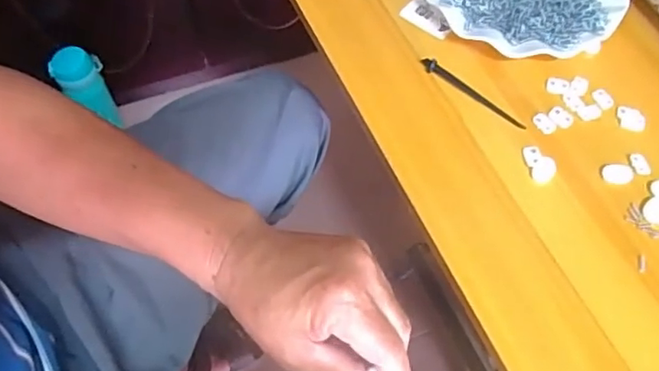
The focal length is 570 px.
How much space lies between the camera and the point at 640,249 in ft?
1.37

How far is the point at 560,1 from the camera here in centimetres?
52.4

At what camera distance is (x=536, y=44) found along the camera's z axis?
48.4 centimetres

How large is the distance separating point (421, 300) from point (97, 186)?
1.988 ft

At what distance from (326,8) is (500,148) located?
20.7cm

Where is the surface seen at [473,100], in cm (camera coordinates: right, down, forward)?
(12.3, -7.3, 48.4)

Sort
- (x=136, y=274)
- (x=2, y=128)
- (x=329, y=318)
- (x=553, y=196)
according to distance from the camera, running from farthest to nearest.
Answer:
(x=136, y=274) → (x=553, y=196) → (x=2, y=128) → (x=329, y=318)

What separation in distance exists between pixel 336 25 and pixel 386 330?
309 millimetres

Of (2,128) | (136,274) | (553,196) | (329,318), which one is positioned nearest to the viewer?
(329,318)

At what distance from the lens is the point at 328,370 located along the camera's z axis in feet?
1.07

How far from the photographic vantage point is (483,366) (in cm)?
78.2

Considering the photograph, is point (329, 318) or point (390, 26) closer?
point (329, 318)

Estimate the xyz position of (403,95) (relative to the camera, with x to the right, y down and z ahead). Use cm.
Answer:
(6.4, -7.8, 49.4)

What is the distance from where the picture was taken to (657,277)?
40.7 cm

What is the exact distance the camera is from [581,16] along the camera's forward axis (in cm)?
50.6

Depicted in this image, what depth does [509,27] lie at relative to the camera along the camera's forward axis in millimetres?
507

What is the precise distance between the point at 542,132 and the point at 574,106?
1.68 inches

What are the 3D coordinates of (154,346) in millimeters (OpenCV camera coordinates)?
(-151, 138, 488)

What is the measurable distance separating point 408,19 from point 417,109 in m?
0.10

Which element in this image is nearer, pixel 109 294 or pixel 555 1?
pixel 109 294

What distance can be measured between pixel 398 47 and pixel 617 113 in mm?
193

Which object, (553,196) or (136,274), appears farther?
(136,274)

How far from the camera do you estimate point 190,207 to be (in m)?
0.35
